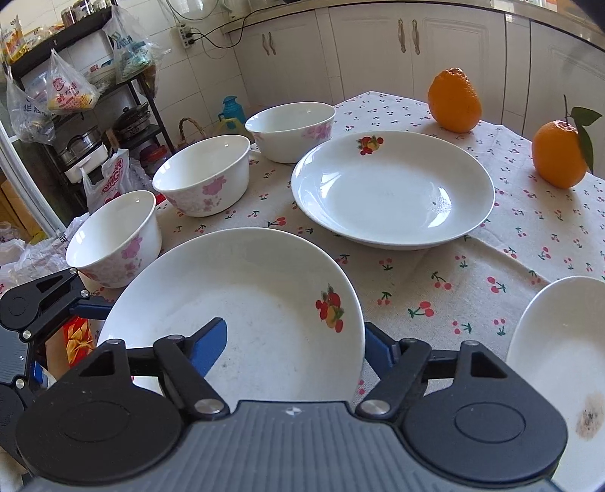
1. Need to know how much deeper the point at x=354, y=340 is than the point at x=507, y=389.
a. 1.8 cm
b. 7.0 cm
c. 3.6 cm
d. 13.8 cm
b
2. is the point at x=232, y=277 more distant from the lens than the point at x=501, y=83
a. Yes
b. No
b
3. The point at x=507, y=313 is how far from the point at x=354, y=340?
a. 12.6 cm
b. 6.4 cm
a
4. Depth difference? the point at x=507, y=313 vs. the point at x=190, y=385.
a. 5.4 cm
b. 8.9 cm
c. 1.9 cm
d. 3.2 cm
b
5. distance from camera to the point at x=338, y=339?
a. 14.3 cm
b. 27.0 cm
a
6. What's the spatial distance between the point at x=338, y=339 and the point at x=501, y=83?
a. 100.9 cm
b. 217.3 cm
a
